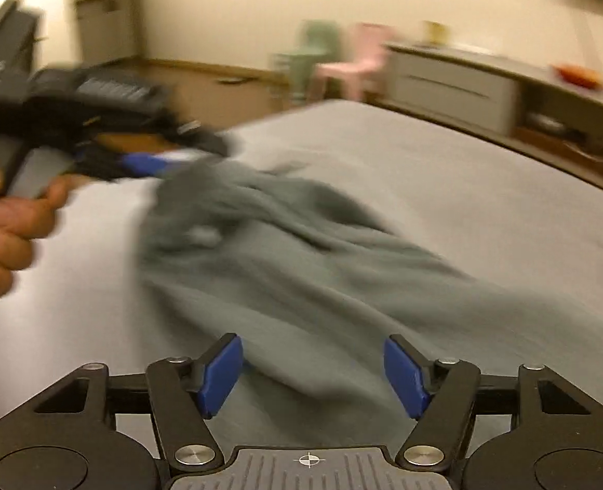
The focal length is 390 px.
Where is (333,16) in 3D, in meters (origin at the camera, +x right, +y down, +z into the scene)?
(0.188, -1.422, 2.106)

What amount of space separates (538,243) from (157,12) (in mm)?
4822

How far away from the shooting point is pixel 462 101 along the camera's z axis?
1.41 m

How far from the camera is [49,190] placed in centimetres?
16.5

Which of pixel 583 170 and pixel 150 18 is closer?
pixel 583 170

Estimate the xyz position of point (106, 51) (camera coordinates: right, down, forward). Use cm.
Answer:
(-240.7, -241.7, 391.7)

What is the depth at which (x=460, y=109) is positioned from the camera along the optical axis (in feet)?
4.70

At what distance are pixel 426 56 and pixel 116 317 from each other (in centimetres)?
160.5

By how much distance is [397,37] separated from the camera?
1869 mm

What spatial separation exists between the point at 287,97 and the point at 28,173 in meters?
2.49

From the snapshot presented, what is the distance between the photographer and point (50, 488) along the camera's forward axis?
43mm

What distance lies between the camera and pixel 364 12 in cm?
193.5

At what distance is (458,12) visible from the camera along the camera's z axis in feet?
4.98

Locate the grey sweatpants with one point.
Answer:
(306, 260)

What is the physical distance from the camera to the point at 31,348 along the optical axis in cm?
22.1

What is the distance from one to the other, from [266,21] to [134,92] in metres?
2.91

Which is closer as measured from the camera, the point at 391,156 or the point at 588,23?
the point at 391,156

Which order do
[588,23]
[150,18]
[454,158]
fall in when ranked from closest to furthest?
[454,158], [588,23], [150,18]
